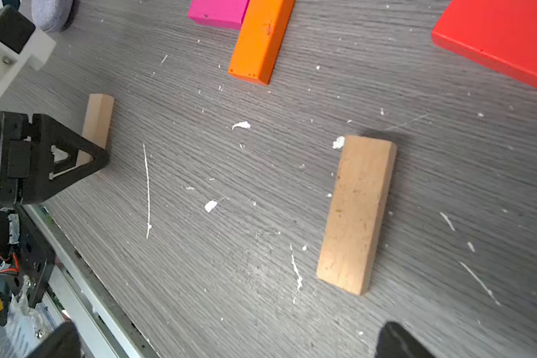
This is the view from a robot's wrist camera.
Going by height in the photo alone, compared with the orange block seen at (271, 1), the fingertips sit lower.
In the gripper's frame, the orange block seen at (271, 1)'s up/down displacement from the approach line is 6.3cm up.
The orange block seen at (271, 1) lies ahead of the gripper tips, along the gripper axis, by 18.8cm.
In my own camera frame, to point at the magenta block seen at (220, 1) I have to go up.
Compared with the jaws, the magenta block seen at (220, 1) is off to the left.
